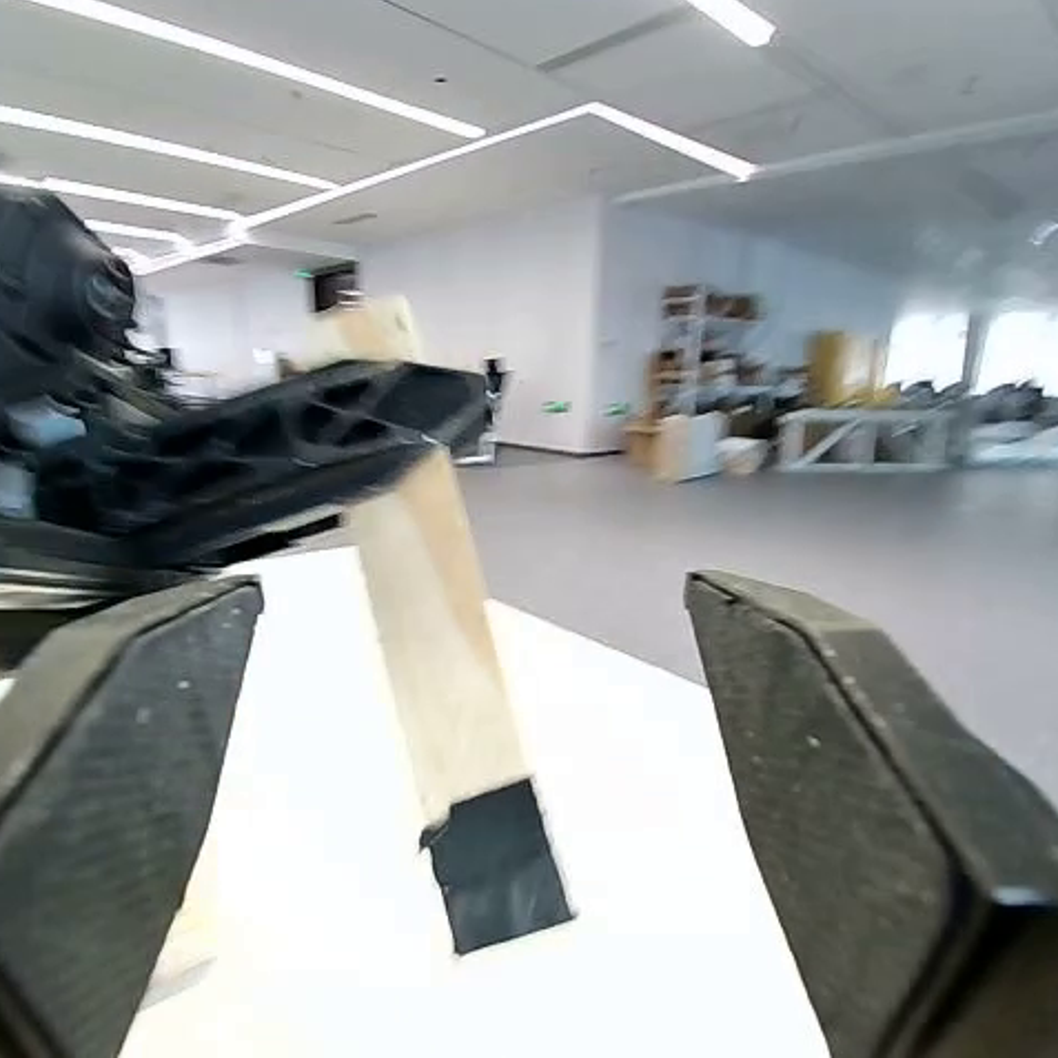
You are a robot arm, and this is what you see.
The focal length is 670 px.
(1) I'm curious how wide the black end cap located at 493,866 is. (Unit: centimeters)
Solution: 2.6
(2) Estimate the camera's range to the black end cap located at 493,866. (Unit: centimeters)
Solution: 14.6
